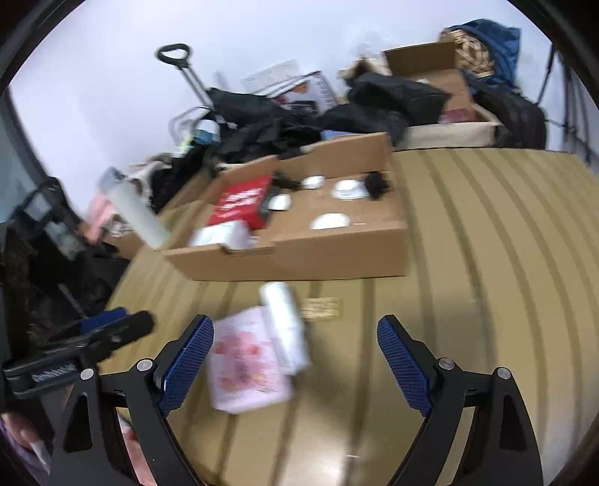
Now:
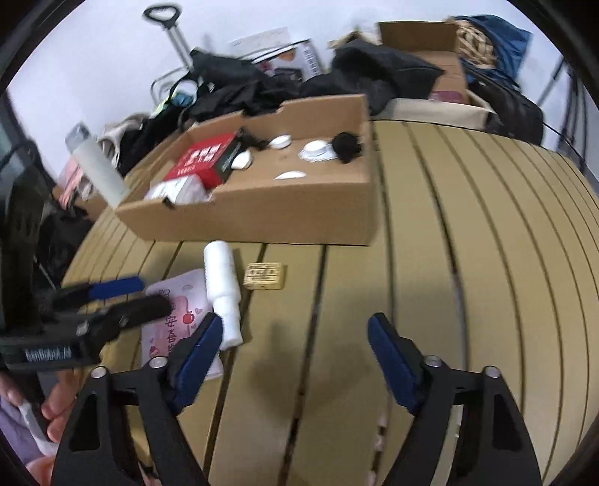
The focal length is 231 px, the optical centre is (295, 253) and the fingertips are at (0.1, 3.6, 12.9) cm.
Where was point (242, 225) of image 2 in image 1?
[294, 266]
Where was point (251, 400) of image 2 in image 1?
[319, 417]
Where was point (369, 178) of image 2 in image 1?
[402, 222]
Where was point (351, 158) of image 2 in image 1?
[380, 194]
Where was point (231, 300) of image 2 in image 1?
[298, 333]
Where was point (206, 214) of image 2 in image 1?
[261, 258]
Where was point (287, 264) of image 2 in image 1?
[342, 298]
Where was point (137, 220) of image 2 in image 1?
[189, 263]
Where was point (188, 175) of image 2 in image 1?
[234, 219]
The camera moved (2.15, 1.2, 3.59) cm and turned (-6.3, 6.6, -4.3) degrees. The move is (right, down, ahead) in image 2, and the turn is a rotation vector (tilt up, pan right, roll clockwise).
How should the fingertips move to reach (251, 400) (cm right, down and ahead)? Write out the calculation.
In image 1: (319, 417)
Lens distortion: too large to triangulate
Estimated depth ~ 13.9 cm
Right of the camera ~ -3.2 cm
Down from the camera ~ 10.5 cm
From the fingertips = (right, down, depth) - fingertips = (-3.2, 10.5, 13.9) - (0.1, 3.6, 12.9) = (-3.3, 6.9, 1.0) cm
Between the fingers? no
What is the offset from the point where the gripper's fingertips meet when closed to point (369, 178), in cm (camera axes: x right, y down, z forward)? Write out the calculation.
In image 1: (402, 222)
Lens distortion: too large to triangulate
Estimated depth ~ 14.1 cm
Right of the camera ~ 4.9 cm
Down from the camera ~ -5.0 cm
From the fingertips = (right, down, depth) - fingertips = (4.9, -5.0, 14.1) - (0.1, 3.6, 12.9) = (4.8, -8.6, 1.2) cm
Between the fingers? no
